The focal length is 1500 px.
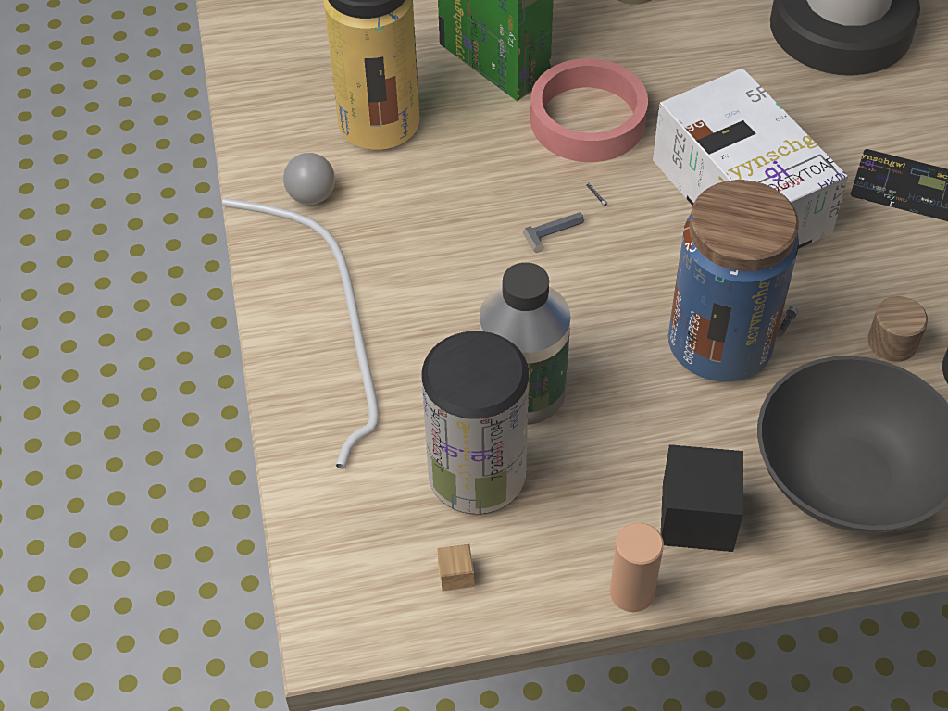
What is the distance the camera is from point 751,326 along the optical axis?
1.006 metres

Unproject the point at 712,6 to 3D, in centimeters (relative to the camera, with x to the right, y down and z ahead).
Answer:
(20.6, -30.1, 129.7)

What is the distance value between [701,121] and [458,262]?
0.210 metres

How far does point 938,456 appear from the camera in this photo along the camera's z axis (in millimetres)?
996

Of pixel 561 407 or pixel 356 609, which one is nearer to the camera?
pixel 356 609

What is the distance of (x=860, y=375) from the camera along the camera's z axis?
1.025 meters

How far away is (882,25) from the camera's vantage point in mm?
1229

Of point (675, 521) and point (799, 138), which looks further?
point (799, 138)

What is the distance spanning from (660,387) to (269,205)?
13.35 inches

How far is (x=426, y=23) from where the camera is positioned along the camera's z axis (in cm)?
128.9

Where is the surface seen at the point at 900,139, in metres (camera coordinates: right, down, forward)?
(0.340, -0.173, 1.201)

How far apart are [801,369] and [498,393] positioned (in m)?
0.231

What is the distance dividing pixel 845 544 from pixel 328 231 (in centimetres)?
44.5

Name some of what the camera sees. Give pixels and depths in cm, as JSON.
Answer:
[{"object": "cube", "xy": [455, 567], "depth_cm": 95.4}, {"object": "bottle", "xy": [533, 332], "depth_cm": 97.1}]

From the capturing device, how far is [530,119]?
1.211 meters

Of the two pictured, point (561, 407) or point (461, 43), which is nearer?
point (561, 407)

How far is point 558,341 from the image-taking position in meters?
0.980

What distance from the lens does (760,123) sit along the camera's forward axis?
1.123m
